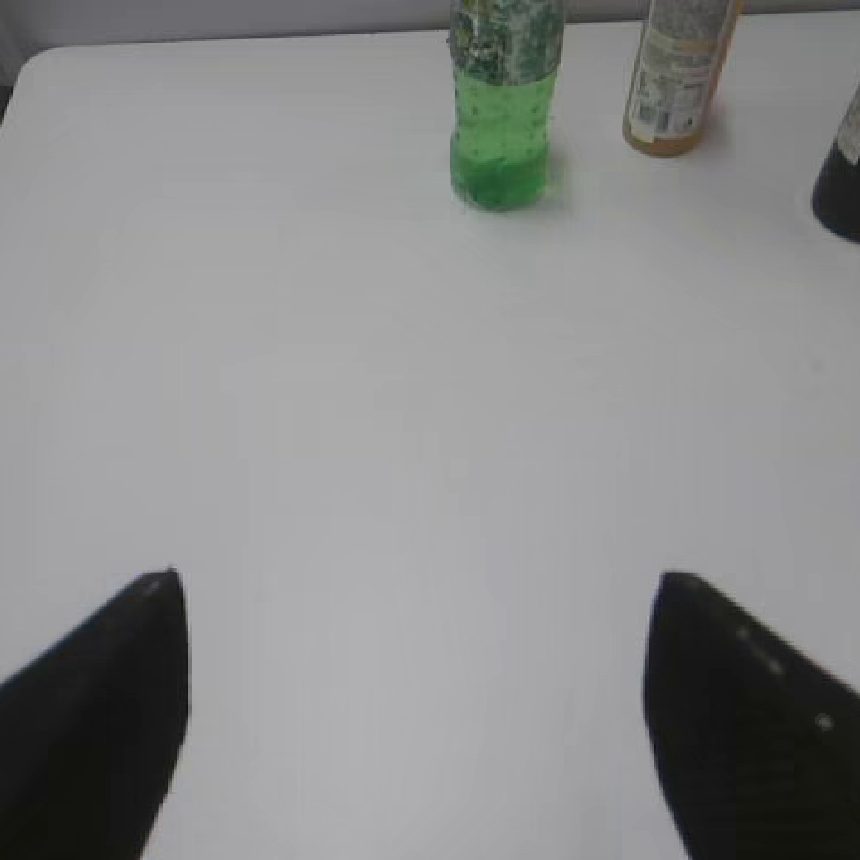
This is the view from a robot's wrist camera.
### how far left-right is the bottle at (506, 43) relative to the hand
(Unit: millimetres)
right 53 mm

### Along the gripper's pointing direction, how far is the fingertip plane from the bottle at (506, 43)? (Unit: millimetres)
approximately 408 mm

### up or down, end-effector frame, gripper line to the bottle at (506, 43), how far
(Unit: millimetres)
up 88 mm

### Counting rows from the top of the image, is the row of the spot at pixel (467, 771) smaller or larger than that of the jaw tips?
larger

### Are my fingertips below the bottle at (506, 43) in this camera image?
yes

